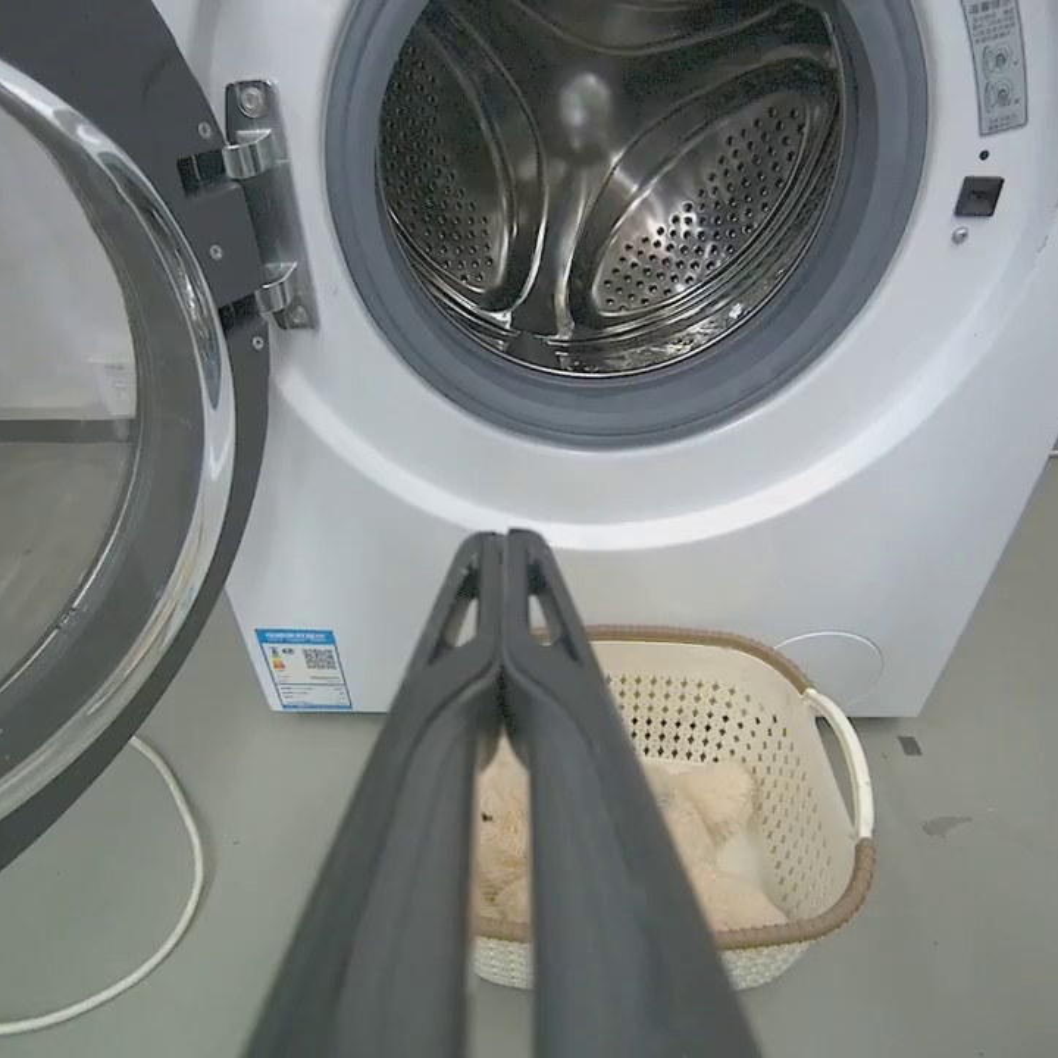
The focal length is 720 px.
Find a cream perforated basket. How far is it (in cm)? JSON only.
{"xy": [720, 703], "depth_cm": 59.9}
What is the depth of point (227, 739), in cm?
69.4
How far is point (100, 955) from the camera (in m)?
0.54
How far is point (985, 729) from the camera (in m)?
0.68
